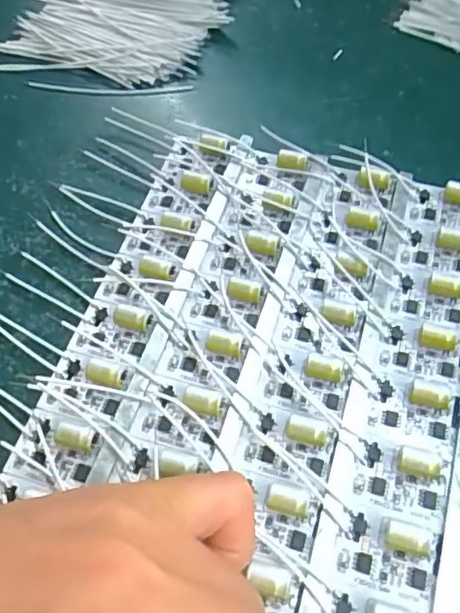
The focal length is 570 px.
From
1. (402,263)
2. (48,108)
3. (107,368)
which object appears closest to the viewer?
(107,368)

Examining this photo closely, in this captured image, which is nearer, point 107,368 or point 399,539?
point 399,539

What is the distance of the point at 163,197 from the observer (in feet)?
0.79

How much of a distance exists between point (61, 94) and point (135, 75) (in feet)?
0.12

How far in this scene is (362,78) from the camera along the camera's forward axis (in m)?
0.27

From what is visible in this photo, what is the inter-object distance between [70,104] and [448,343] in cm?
20.9

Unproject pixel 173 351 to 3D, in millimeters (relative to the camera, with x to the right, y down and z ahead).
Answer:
(-20, 16, 203)

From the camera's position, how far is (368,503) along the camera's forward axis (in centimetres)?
17.2

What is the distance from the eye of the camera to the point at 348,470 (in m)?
0.18

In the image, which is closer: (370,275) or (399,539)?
(399,539)

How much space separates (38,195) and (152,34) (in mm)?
113

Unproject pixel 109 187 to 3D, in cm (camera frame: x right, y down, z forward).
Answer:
(-5.2, -5.1, 24.7)

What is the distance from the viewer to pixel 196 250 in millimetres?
223

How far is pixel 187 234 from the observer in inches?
8.85

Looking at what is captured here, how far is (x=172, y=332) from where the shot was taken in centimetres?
20.6

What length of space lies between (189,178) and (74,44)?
0.12 meters

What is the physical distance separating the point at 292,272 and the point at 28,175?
12.6cm

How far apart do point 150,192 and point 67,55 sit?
10.6 centimetres

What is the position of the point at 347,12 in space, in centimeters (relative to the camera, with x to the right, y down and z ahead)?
(6.4, -15.9, 30.4)

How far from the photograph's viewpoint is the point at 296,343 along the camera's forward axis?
0.20 meters

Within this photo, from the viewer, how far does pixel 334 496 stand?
0.17 metres

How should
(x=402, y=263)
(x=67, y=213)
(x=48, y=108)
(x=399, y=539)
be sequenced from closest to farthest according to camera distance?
1. (x=399, y=539)
2. (x=402, y=263)
3. (x=67, y=213)
4. (x=48, y=108)
